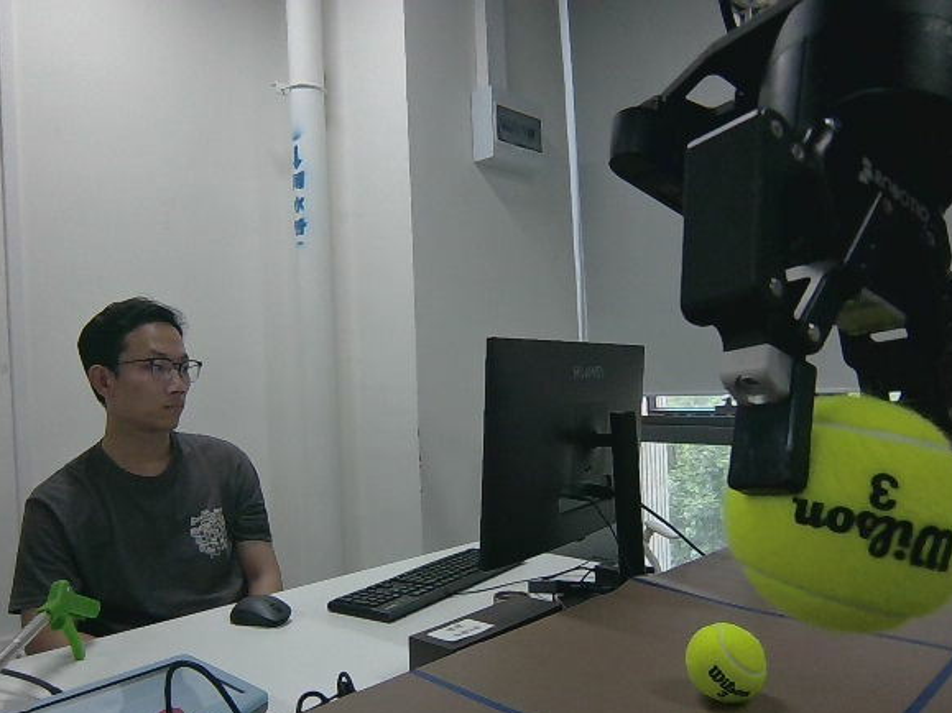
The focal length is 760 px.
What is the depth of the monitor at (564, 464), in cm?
118.5
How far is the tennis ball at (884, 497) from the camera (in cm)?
21.4
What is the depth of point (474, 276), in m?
2.686
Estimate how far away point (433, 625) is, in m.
1.224
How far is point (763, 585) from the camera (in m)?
0.221
